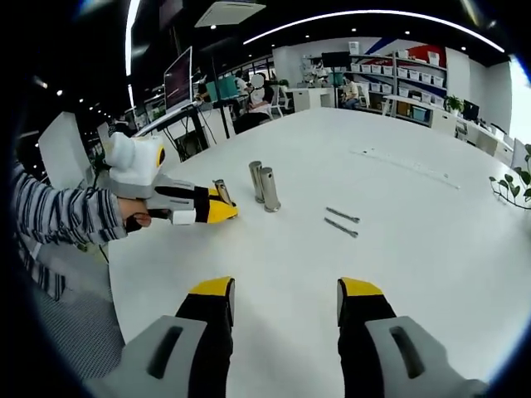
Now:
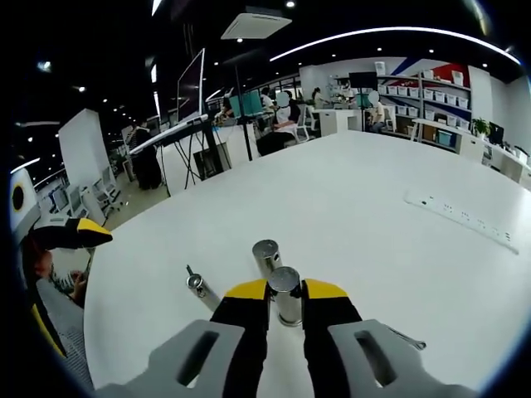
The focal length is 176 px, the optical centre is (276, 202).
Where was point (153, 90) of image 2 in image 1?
[128, 83]
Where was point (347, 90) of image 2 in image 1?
[320, 70]
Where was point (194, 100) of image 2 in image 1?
[184, 90]
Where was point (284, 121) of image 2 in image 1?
[259, 102]
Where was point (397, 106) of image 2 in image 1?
[370, 83]
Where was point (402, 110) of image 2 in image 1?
[376, 87]
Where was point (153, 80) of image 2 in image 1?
[128, 74]
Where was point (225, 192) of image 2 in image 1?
[218, 158]
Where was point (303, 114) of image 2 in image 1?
[276, 94]
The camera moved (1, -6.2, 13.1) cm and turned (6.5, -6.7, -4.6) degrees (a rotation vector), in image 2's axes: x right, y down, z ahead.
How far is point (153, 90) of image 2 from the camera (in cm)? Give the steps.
Same point in image 1: (128, 83)
Lens distortion: too large to triangulate
Estimated depth ≈ 294.9 cm
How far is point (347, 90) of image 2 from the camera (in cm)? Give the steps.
Same point in image 1: (320, 70)
Lens distortion: too large to triangulate
Estimated depth ≈ 341.6 cm
